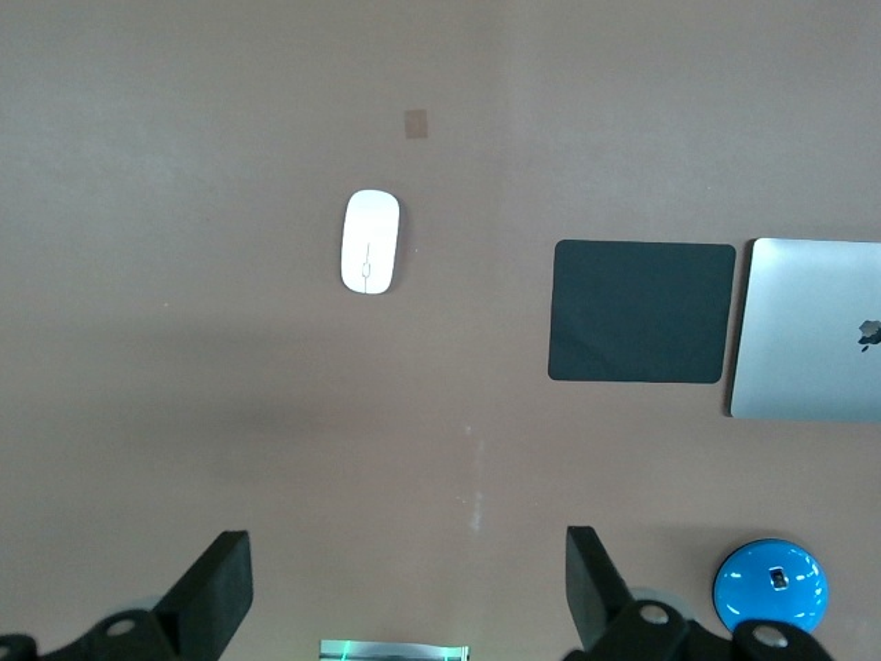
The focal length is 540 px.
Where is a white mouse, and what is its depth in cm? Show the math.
Location: (372, 223)
Endpoints: (363, 292), (375, 191)
Size in pixels = sqrt((375 - 363)^2 + (292 - 191)^2) = 102 px
True size: about 11.1 cm
Distance = focal length * true size / size in pixels = 540 * 11.1 / 102 = 58.8 cm
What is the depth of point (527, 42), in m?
0.557
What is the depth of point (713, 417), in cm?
63.5
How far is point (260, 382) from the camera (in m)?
0.623
